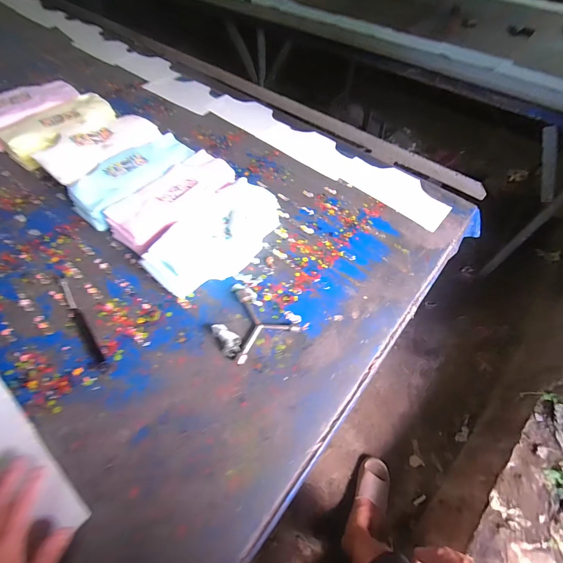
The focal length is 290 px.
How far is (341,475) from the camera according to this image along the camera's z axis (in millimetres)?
1197

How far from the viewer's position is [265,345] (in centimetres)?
54.2

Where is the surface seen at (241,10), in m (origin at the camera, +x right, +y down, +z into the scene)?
(-0.207, -1.397, 1.514)

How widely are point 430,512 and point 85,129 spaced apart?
1.650 meters

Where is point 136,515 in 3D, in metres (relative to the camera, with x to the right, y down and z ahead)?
(-0.199, 0.320, 0.402)

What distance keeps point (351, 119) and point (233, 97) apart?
1.890 metres

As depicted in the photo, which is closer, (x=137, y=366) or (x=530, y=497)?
(x=137, y=366)

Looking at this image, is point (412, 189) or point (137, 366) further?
point (412, 189)

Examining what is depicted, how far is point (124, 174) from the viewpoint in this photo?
0.689m

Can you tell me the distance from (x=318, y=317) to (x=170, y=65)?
1140mm

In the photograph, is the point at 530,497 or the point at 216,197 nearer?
the point at 216,197

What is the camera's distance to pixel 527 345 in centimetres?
140.3

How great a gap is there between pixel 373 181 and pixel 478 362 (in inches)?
46.50

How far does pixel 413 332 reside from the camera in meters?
1.491

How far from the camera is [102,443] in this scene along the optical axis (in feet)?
1.485

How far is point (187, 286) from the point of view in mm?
589

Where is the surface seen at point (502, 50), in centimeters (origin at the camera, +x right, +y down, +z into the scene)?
(103.0, -107.8, 137.2)

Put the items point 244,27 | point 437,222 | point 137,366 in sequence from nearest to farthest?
point 137,366 < point 437,222 < point 244,27

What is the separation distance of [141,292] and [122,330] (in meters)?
0.086

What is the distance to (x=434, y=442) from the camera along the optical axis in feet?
4.192

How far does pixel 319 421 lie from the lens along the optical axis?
490 mm

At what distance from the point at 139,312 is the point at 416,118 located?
260.4cm

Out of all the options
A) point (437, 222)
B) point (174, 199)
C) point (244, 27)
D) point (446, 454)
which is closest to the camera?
point (174, 199)
